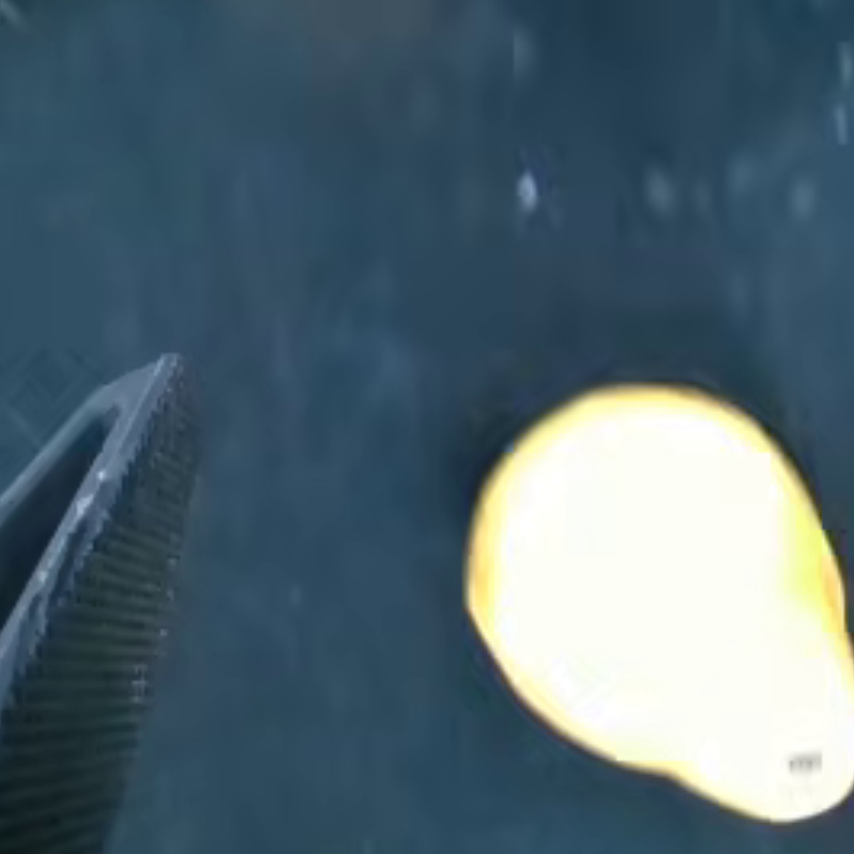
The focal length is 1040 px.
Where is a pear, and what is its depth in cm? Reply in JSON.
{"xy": [672, 601], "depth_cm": 16.4}
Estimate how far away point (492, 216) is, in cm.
21.5
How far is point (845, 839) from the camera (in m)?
0.24
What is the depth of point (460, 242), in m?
0.22
